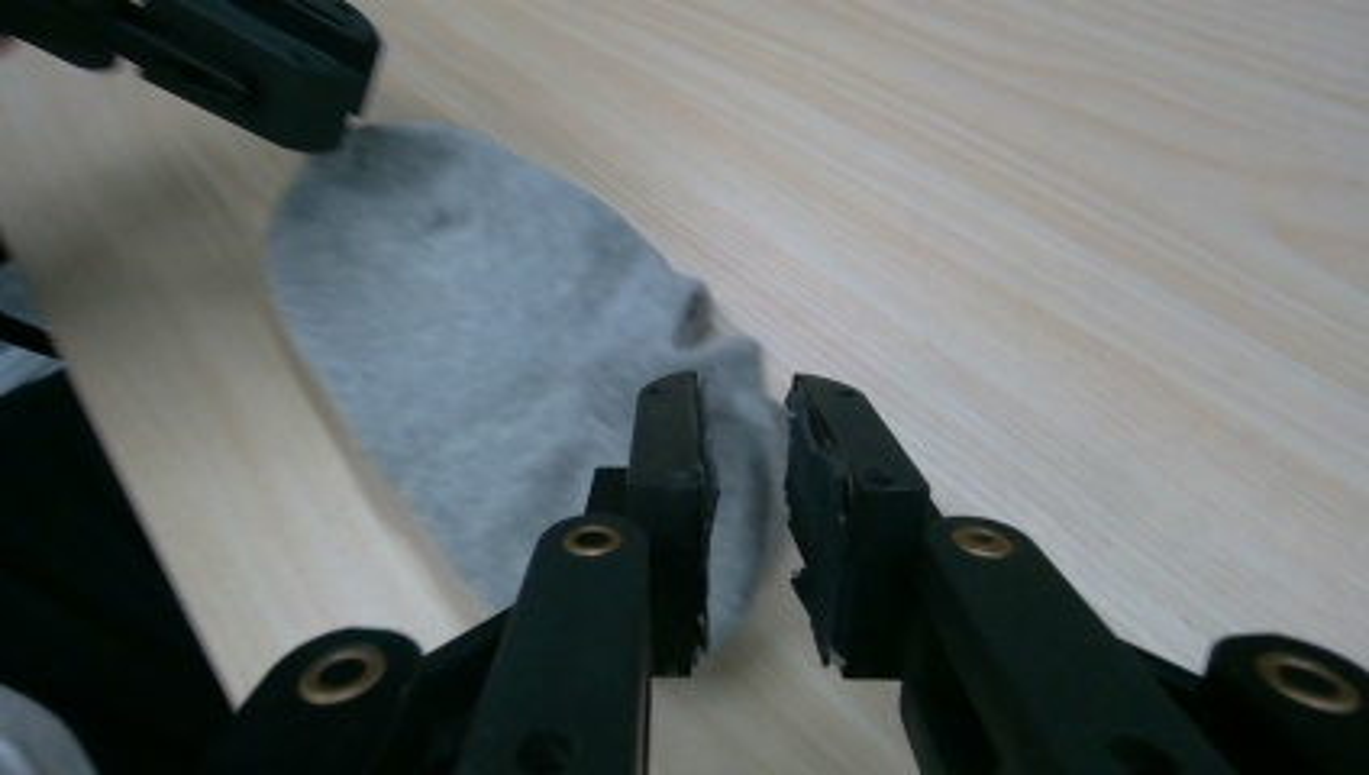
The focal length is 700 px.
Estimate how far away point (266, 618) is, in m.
0.153
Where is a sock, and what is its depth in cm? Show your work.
Location: (485, 347)
Edge pixels: (409, 512), (662, 259)
Size in pixels = sqrt((662 - 409)^2 + (512 - 259)^2) = 358 px
Real size ≈ 8.5 cm
Distance = focal length * real size / size in pixels = 700 * 8.5 / 358 = 16.6 cm
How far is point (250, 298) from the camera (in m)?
0.203
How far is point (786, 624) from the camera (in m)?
0.138
